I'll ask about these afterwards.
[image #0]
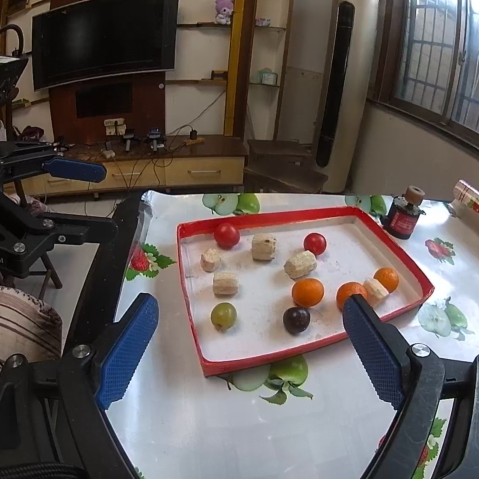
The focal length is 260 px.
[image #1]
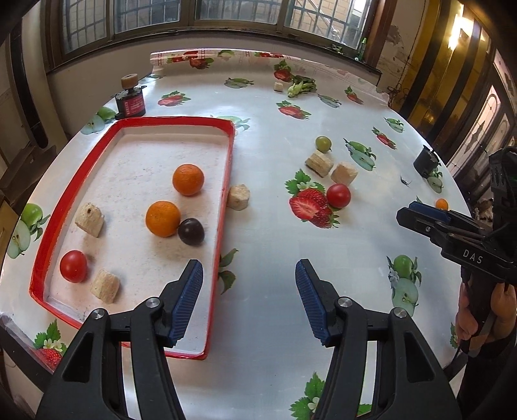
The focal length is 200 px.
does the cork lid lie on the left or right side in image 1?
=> Left.
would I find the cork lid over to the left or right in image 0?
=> Right.
